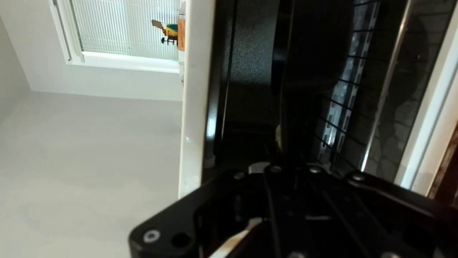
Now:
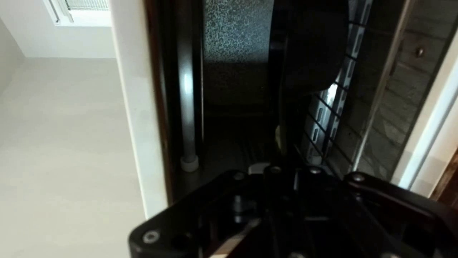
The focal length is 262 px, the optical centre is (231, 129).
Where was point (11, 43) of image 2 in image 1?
[21, 77]
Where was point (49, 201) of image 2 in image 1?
[30, 237]
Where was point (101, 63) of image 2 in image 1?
[105, 101]
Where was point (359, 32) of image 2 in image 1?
[363, 51]
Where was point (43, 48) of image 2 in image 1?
[51, 84]
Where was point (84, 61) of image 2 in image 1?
[88, 98]
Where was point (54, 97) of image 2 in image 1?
[54, 130]
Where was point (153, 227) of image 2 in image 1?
on the gripper
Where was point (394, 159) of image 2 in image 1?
[400, 153]
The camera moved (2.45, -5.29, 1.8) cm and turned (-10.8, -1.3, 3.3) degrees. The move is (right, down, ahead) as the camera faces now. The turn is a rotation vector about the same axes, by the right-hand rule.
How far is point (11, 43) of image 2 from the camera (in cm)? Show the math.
Same point in image 1: (21, 77)
Lens distortion: small
Corrected for the turn = (21, 77) rotated by (10.8, 1.3, -3.3) degrees = (16, 37)
Parallax in y = 37 - 43 = -6 px, too small to triangulate
Estimated depth: about 205.0 cm
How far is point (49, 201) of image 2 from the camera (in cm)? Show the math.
Same point in image 1: (30, 237)
Lens distortion: small
Corrected for the turn = (30, 237) rotated by (10.8, 1.3, -3.3) degrees = (55, 192)
Parallax in y = 192 - 201 = -9 px, too small to triangulate
Estimated depth: about 151.9 cm
